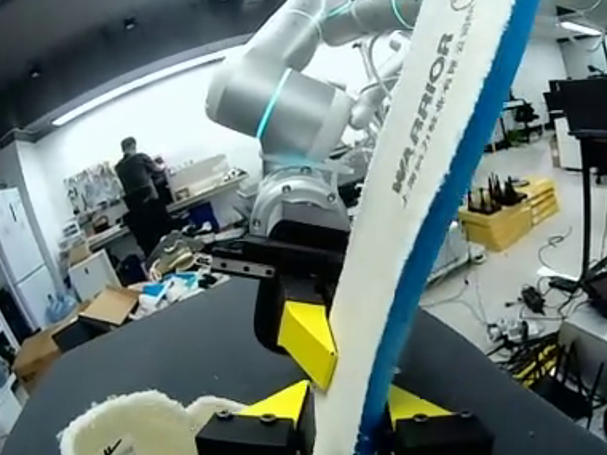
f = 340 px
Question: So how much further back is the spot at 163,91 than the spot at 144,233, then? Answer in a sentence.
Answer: The extra depth of the spot at 163,91 over the spot at 144,233 is 1.04m.

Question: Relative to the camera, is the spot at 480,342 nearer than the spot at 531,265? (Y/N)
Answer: Y

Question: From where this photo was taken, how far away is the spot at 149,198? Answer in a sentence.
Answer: The spot at 149,198 has a depth from the camera of 3.02m.

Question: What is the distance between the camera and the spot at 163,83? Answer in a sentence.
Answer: The range from the camera to the spot at 163,83 is 4.12m.

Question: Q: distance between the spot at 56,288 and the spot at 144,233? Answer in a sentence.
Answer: The distance separating the spot at 56,288 and the spot at 144,233 is roughly 1.76m.

